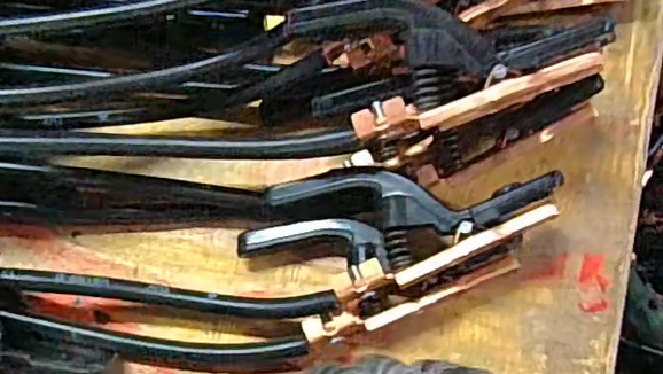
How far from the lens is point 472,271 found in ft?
0.944

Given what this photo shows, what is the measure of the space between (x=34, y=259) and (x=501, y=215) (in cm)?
20.9

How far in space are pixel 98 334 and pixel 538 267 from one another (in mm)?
195

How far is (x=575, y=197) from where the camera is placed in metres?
0.315

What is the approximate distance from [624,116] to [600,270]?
76 mm

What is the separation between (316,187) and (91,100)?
11.2 centimetres

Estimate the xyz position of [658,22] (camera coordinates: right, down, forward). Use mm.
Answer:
(162, -82, 341)

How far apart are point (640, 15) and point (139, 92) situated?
0.247 meters

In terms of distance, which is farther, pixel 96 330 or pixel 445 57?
pixel 96 330

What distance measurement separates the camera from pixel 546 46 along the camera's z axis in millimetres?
248

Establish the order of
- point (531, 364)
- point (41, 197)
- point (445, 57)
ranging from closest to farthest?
point (445, 57) → point (531, 364) → point (41, 197)

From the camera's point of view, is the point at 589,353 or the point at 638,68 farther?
the point at 638,68

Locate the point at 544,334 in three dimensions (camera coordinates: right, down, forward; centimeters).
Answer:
(9.2, 6.4, 29.9)

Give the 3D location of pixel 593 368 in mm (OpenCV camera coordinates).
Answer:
(112, 78, 294)

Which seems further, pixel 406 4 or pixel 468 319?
pixel 468 319

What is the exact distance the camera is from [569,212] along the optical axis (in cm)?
31.3

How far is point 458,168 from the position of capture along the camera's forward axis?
297 mm

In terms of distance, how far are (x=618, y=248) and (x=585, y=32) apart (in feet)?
0.361

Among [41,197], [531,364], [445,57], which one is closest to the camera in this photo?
[445,57]

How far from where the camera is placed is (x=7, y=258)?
31.7 centimetres

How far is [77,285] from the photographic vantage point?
285 millimetres

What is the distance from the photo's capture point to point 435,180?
0.961 feet

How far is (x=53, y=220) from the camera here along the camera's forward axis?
1.056 feet
